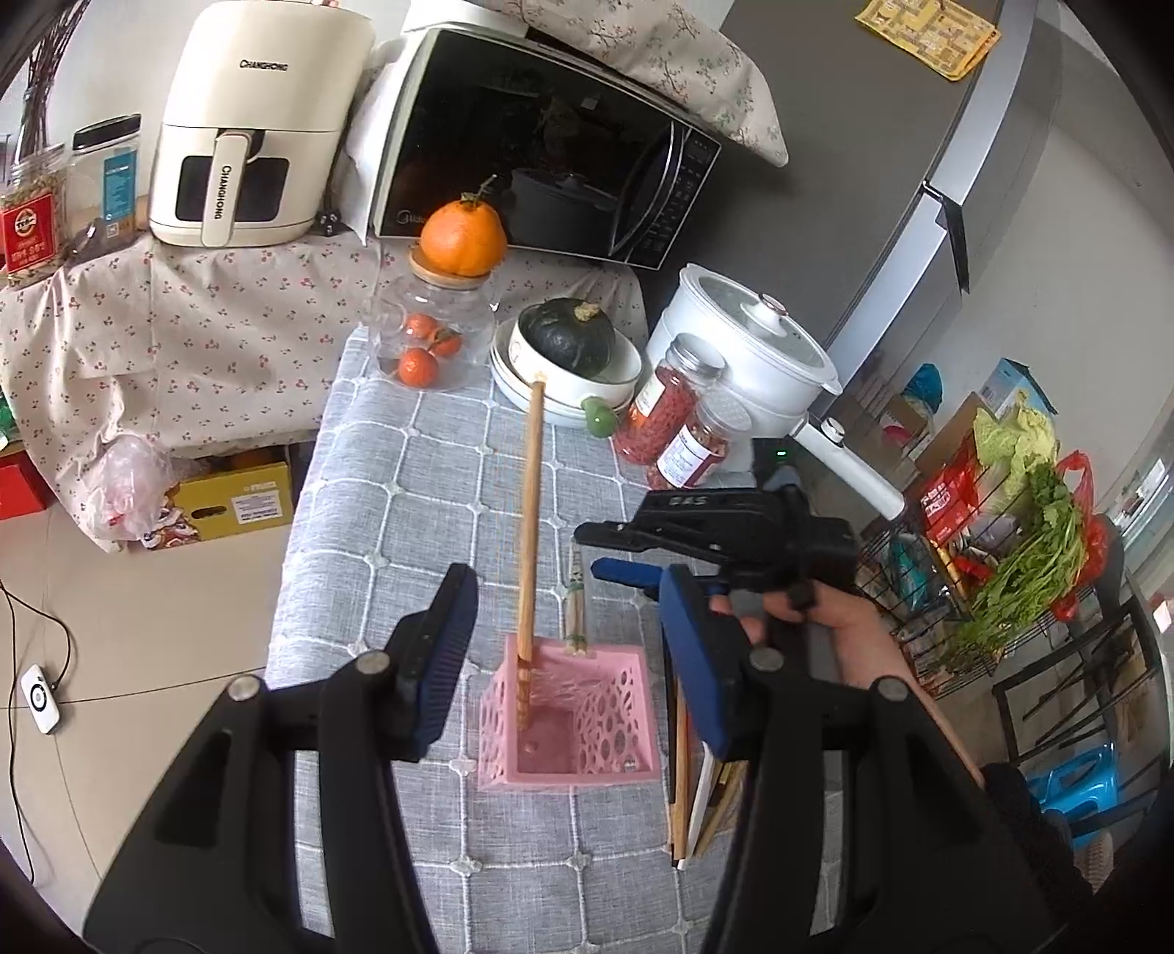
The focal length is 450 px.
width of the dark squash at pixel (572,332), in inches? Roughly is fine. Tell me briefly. Best guess: 4 inches.
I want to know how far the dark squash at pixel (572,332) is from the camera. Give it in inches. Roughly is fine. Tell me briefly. Close to 18 inches.
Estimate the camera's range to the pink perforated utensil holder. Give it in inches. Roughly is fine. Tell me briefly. Approximately 10 inches.
